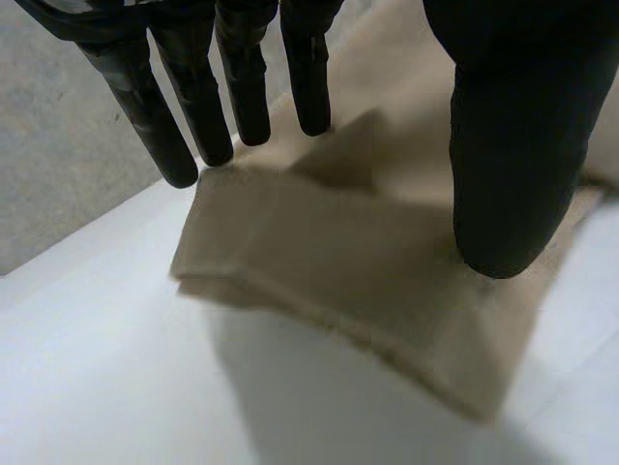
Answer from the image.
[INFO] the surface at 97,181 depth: 53 cm
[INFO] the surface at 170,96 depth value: 53 cm
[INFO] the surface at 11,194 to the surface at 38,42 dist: 19 cm
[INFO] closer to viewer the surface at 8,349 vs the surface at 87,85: the surface at 8,349
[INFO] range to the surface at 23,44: 45 cm
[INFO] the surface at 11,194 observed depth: 49 cm
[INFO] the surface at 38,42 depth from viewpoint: 45 cm
